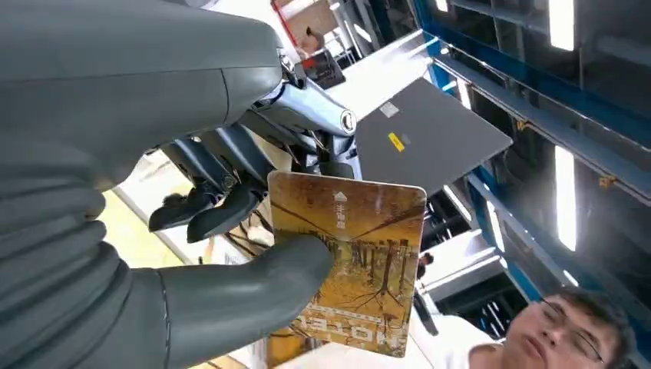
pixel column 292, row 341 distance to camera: 54.3cm.
